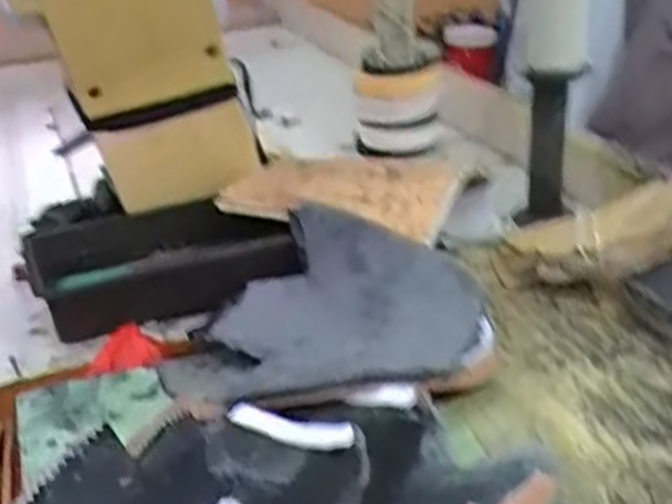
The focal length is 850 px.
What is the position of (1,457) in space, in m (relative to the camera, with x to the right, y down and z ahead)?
(-0.228, 0.140, 0.579)

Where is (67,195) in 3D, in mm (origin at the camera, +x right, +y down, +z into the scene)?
(-315, -67, 995)

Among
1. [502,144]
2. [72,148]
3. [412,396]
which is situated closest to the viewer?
[412,396]

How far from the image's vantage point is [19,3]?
0.651 m

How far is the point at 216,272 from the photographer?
680 mm

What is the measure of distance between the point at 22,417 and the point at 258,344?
0.166 meters

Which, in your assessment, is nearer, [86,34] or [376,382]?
[376,382]

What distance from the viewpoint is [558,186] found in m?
0.787

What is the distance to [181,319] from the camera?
0.674 meters

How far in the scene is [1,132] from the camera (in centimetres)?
116.7

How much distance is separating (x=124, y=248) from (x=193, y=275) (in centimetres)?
11.0

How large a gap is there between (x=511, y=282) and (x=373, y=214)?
4.99 inches

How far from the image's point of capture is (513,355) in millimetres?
616

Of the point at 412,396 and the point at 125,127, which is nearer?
the point at 412,396

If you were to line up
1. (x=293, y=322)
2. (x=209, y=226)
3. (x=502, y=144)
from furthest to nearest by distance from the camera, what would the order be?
(x=502, y=144) > (x=209, y=226) > (x=293, y=322)

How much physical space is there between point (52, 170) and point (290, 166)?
1.209 feet

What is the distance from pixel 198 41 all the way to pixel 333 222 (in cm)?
27.2

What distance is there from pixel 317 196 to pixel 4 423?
29.8cm

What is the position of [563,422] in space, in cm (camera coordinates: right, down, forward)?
(14.6, 11.0, 54.6)

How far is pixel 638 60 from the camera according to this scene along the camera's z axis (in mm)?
1156

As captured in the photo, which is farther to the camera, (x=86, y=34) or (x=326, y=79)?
(x=326, y=79)

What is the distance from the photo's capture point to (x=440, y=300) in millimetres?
619

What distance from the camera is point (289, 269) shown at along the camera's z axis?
687mm
